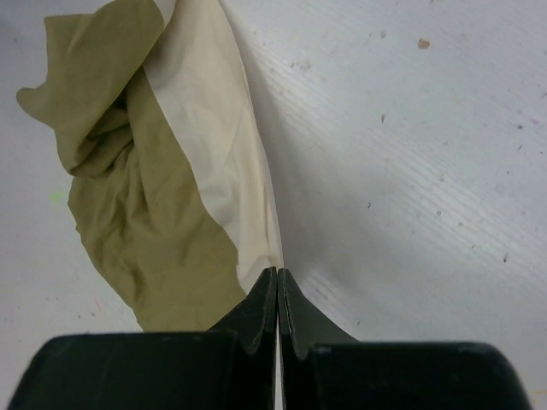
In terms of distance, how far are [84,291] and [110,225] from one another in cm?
8.1

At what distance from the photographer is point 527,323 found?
0.188 m

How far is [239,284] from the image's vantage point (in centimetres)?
22.4

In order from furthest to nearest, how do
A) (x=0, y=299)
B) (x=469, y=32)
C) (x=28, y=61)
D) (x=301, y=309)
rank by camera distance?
(x=0, y=299), (x=28, y=61), (x=469, y=32), (x=301, y=309)

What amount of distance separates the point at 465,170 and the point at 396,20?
0.097 meters

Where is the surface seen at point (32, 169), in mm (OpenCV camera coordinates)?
(-213, -35, 284)

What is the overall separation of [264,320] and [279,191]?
143mm

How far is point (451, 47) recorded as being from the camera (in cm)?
18.9

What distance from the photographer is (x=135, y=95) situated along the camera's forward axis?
0.235 metres

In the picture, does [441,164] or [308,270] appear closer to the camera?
[441,164]

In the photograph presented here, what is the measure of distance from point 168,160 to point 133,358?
214 millimetres

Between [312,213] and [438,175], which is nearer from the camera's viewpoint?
[438,175]

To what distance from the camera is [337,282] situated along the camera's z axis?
0.217m

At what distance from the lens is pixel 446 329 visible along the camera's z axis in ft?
0.657

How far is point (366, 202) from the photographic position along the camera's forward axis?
20.9 centimetres

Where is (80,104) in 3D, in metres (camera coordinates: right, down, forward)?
(-0.131, -0.069, 0.218)

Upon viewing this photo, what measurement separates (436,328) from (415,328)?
1.2 cm

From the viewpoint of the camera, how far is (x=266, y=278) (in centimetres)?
12.6

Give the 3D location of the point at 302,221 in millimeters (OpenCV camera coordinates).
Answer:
(14, 7, 221)

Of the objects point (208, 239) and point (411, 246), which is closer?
point (411, 246)

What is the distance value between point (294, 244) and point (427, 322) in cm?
9.5

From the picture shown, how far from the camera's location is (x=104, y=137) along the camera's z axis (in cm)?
24.0

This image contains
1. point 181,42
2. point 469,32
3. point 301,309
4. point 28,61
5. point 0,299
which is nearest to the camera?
point 301,309
